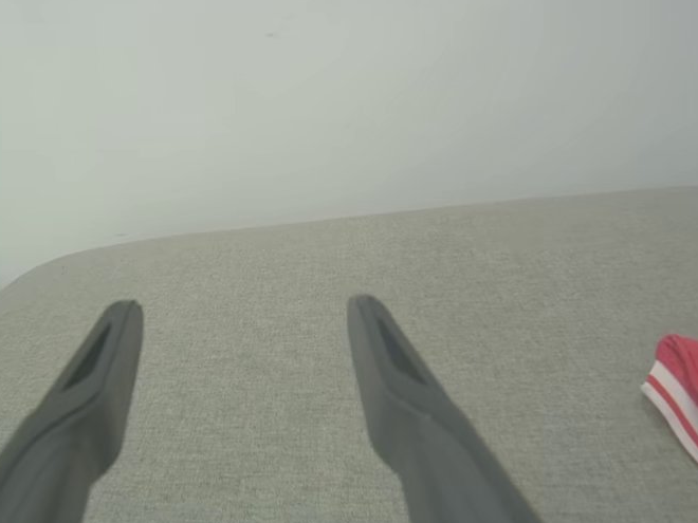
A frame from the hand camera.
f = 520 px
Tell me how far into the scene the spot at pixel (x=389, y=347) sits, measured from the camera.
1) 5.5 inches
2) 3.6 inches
2
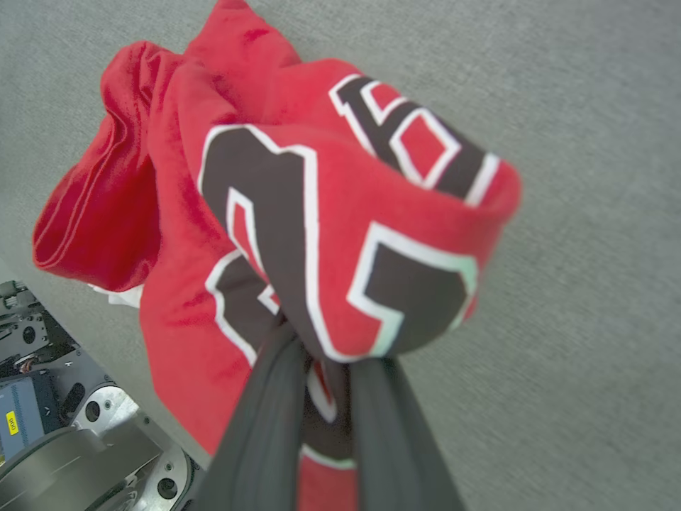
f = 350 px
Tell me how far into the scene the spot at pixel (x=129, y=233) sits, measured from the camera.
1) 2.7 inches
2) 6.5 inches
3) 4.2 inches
2
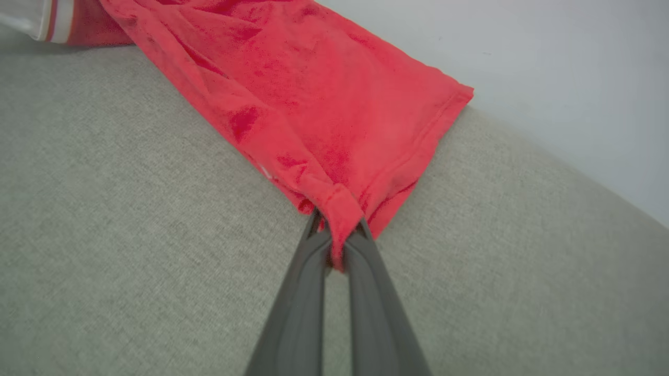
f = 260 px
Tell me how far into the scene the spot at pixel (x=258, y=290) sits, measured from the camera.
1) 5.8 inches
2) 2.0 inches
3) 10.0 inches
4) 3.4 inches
1
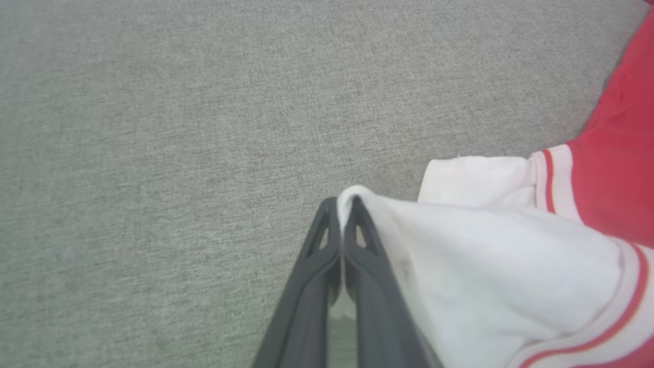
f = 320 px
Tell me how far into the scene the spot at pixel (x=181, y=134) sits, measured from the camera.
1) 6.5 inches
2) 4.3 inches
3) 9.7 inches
1
